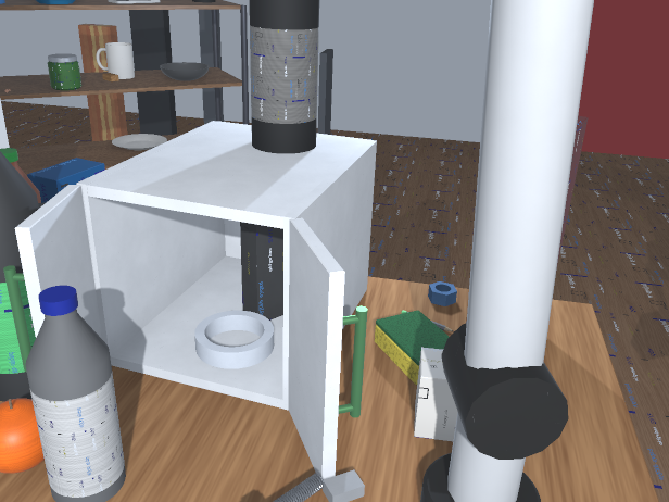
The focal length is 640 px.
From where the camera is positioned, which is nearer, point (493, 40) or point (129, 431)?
point (493, 40)

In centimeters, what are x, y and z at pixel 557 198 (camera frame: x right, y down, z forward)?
(15.6, -3.7, 44.4)

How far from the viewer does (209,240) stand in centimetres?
100.2

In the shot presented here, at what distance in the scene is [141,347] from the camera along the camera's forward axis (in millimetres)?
820

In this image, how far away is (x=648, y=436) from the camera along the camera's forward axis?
81.14 inches

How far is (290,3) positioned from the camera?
75.6cm

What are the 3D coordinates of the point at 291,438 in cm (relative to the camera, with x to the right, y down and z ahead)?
(-4.7, 20.5, 69.7)

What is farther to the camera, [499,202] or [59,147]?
[59,147]

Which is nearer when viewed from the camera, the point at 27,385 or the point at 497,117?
the point at 497,117

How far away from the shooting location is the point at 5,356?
0.706 metres

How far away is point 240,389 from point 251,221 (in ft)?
0.717

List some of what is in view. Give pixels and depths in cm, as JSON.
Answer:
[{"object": "nut", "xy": [442, 293], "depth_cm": 96.3}, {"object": "bottle", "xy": [75, 404], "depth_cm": 55.1}, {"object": "sponge", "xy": [408, 339], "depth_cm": 81.8}]

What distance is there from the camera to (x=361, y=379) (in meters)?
0.624

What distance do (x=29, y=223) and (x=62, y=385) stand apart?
0.164 m

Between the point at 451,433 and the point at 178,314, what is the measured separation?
415mm

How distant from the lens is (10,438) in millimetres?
603

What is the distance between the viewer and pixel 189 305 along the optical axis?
36.14 inches

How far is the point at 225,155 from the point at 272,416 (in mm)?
331
